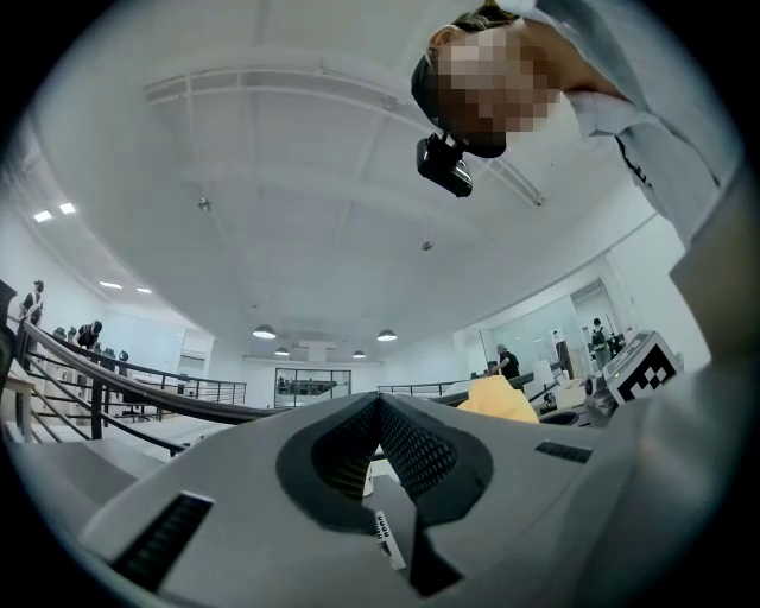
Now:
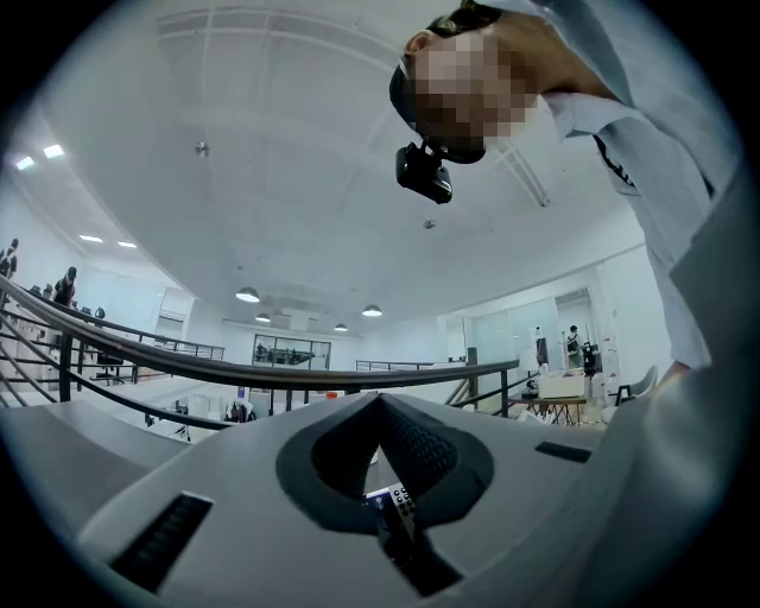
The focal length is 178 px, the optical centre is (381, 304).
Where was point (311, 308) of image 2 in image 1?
[328, 338]
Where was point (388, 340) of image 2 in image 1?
[407, 362]
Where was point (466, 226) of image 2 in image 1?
[466, 239]
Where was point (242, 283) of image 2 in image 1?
[258, 320]
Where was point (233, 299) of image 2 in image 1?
[250, 337]
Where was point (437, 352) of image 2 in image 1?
[457, 369]
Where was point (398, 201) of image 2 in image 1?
[395, 226]
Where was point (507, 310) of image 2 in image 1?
[524, 316]
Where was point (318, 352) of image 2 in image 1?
[340, 380]
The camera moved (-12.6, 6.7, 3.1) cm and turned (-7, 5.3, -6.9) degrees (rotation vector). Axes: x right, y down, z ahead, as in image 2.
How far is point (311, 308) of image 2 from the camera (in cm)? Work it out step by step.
Same point in image 1: (328, 338)
Lens distortion: small
Without the rotation = (328, 338) rotated by (7, -5.3, 6.9) degrees = (308, 309)
Parallax in x = 308 - 311 = -3 px, too small to triangulate
Depth by eye ~ 666.9 cm
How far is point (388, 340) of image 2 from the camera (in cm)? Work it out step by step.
Same point in image 1: (407, 362)
Lens distortion: small
Without the rotation = (407, 362) rotated by (7, -5.3, 6.9) degrees = (384, 340)
Parallax in x = 384 - 388 = -4 px, too small to triangulate
Depth by eye ~ 616.1 cm
